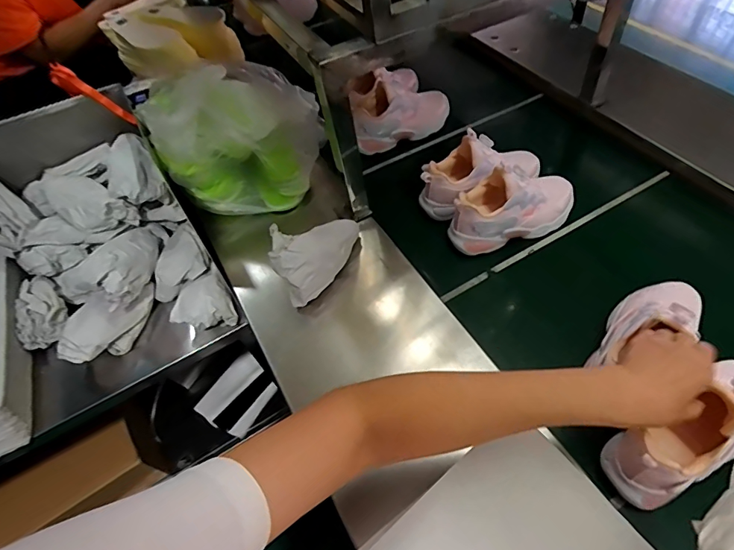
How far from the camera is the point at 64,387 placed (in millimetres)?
662

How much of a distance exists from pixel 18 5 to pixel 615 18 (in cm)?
160.8

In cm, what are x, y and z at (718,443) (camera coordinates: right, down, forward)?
(33.9, 16.3, 38.6)

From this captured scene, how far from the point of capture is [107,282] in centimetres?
63.7

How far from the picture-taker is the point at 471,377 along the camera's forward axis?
0.367 m

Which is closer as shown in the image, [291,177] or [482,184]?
[482,184]

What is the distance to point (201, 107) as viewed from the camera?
646mm

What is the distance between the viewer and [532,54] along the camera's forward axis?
1113mm

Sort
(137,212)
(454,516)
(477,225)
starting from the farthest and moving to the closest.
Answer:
(137,212)
(477,225)
(454,516)

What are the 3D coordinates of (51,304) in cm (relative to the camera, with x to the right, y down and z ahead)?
(-46.6, 4.4, 68.7)

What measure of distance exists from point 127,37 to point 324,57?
2.445ft

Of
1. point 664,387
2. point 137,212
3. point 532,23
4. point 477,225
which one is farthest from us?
point 532,23

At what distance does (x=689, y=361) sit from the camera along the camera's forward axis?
0.360 meters

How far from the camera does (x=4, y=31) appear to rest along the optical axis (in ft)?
4.223

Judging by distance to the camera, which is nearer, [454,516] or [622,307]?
[454,516]

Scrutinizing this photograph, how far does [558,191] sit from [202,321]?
1.884 ft

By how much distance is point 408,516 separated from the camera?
0.382 metres

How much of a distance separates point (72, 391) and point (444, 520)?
1.846 ft

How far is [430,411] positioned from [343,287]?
0.335 m

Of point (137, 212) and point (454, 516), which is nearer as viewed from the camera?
point (454, 516)

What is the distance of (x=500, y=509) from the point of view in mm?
377

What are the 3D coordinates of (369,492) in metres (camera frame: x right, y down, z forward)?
(0.005, 0.289, 0.574)

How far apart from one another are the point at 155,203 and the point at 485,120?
654mm
